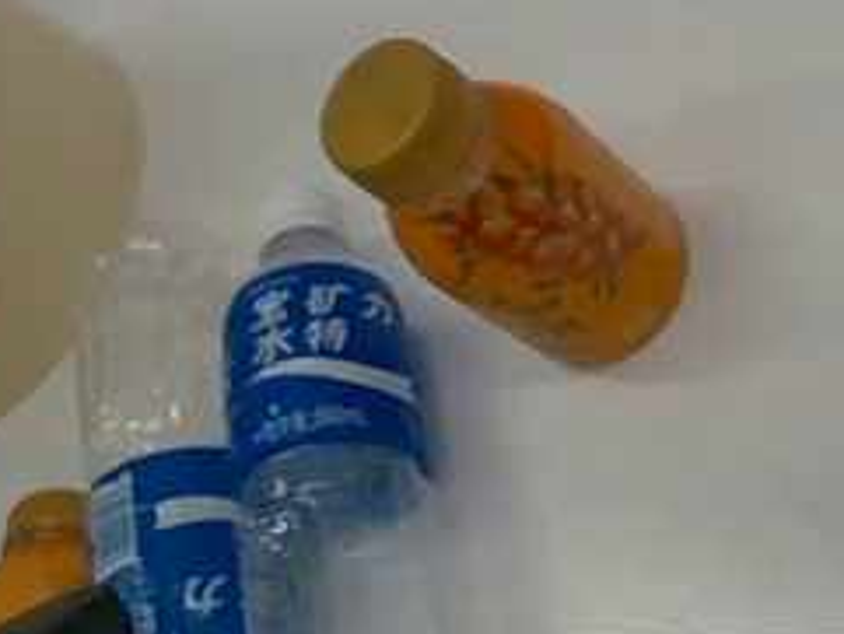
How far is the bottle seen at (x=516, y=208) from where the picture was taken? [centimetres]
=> 36.5 cm
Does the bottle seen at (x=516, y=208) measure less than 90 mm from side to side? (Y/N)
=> Y
